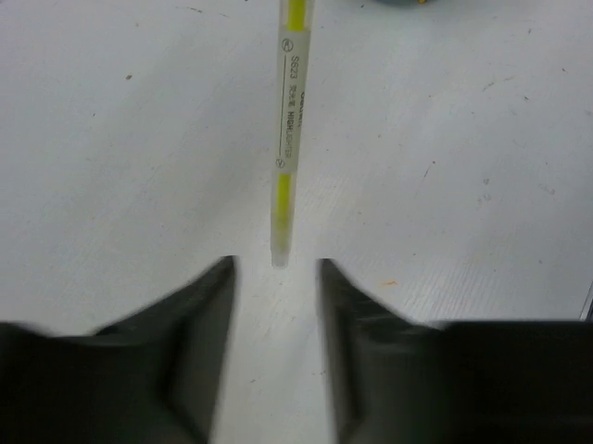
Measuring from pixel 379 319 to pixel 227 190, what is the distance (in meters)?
0.28

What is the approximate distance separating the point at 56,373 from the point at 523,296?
336 mm

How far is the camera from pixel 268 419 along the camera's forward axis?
11.00 inches

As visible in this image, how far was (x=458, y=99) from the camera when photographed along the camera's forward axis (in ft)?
1.16

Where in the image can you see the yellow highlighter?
(287,140)

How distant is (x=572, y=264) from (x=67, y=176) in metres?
0.47

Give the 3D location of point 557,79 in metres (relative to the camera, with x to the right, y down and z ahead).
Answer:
(0.263, -0.144, 0.353)

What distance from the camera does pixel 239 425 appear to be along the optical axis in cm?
28.0

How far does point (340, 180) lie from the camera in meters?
0.34

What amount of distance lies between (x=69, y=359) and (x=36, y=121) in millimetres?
435

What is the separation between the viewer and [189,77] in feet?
1.26

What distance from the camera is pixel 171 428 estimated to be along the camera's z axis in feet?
0.25

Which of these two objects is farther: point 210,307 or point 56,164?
point 56,164

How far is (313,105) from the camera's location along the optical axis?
363 mm

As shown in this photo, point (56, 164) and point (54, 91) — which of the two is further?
point (54, 91)

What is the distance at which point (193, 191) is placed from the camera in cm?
34.4

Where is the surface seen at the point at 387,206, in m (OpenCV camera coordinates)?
(0.088, -0.017, 0.326)

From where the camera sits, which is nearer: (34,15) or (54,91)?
(54,91)
